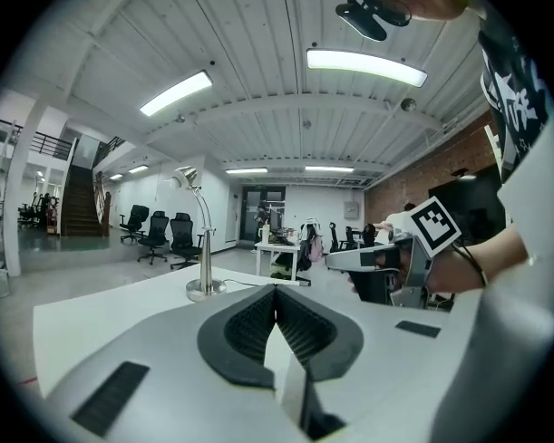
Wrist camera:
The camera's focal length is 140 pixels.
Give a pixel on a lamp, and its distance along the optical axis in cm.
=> (205, 287), 42 cm
